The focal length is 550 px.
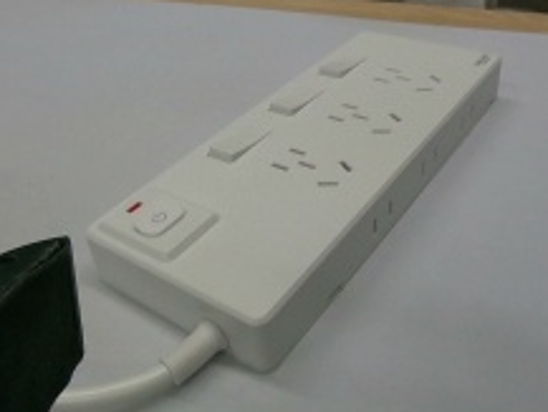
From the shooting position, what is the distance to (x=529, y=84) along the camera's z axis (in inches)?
12.39

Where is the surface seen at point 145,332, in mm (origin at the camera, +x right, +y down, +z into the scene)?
(-46, 45, 196)

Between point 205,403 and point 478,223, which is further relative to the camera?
point 478,223

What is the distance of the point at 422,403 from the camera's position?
165 mm

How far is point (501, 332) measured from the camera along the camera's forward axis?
18.3 cm

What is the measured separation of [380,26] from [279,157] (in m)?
0.216

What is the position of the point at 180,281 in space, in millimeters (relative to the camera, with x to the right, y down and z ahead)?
(-31, 25, 181)

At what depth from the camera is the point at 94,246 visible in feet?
0.666

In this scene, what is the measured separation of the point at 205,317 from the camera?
17.9 centimetres

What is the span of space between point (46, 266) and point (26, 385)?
1.7 centimetres

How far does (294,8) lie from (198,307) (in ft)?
1.287

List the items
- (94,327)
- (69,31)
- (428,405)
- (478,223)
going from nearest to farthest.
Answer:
(428,405) → (94,327) → (478,223) → (69,31)

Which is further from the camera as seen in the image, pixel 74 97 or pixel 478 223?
pixel 74 97

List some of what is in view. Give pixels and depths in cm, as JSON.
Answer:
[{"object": "power strip", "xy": [306, 183], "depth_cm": 21.6}, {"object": "white rocker switch", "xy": [160, 221], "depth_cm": 20.4}]

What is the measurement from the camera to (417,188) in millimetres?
239

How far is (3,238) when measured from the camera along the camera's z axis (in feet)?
0.804

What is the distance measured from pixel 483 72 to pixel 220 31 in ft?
0.703

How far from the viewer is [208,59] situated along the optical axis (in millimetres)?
382
